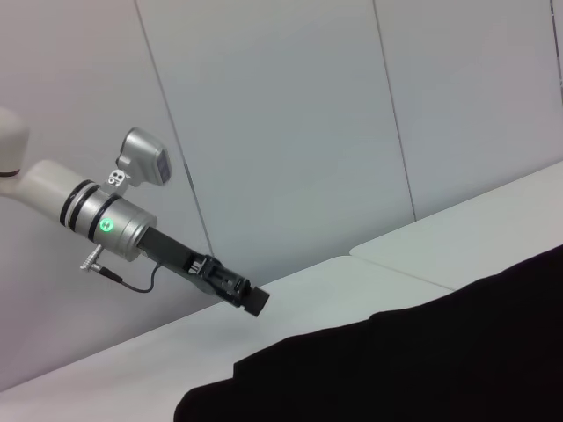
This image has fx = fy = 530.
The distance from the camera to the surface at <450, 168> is 1049 millimetres.
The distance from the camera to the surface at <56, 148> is 793 millimetres.
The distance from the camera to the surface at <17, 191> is 553 millimetres.
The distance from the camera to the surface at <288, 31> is 889 millimetres.
